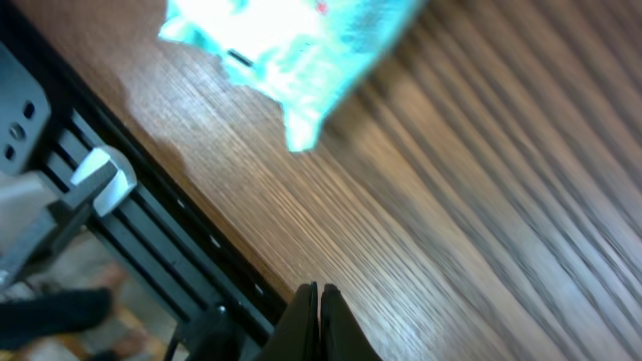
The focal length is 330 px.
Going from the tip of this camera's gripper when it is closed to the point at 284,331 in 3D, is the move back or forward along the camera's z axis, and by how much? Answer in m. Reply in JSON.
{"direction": "back", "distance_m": 0.030}

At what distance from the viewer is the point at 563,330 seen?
14.9cm

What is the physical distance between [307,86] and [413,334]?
140 millimetres

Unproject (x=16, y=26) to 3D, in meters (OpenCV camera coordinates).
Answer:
(-0.163, -0.083, 0.175)

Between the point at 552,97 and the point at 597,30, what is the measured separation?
0.024 meters

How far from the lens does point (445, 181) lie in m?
0.142

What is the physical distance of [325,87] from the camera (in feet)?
0.380

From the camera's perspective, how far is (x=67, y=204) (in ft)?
0.531

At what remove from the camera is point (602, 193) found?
0.126 meters

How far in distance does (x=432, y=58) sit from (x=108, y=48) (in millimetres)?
163

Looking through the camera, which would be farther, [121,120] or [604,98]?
[121,120]

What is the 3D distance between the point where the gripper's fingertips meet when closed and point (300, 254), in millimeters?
84

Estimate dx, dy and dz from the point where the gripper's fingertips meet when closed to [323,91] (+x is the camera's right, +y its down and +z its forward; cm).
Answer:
(0.2, -6.6, 2.2)

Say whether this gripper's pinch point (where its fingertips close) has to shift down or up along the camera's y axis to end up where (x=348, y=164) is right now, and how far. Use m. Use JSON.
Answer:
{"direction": "up", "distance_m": 0.042}

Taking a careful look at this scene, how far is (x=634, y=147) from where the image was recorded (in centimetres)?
11.8

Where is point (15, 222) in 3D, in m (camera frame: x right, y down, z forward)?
(-0.164, 0.023, 0.174)

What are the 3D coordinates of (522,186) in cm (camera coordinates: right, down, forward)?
(8.4, 0.3, 13.4)

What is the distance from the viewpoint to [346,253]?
16.9 cm

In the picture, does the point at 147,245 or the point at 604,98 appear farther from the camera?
the point at 147,245

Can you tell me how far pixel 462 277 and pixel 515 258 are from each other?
0.024 m

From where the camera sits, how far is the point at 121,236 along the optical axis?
0.187m

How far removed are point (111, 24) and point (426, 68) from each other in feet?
0.517

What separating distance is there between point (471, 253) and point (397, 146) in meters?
0.060

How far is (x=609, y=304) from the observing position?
0.139 metres
